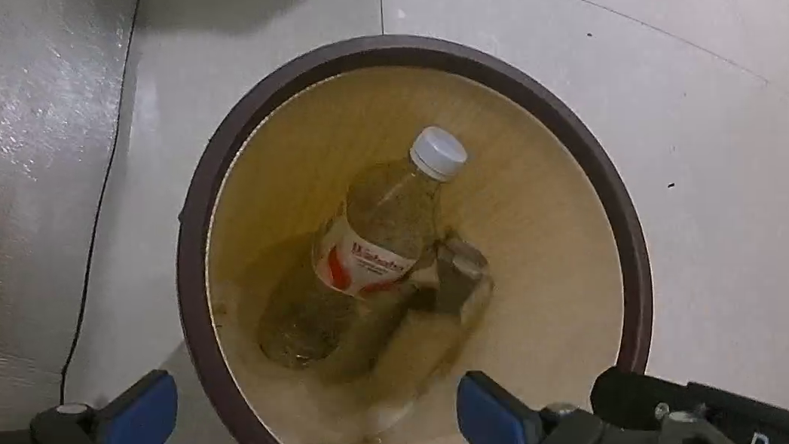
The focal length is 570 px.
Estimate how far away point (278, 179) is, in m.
0.326
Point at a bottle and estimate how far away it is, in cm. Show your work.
Position in the image: (386, 222)
Edge pixels: (327, 222), (403, 277)
Apparent size = sqrt((403 - 327)^2 + (277 - 222)^2) = 94 px
Actual size ≈ 6.3 cm
Depth = focal length * actual size / apparent size = 570 * 6.3 / 94 = 38.2 cm
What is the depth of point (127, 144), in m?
0.507
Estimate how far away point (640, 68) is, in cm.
68.9
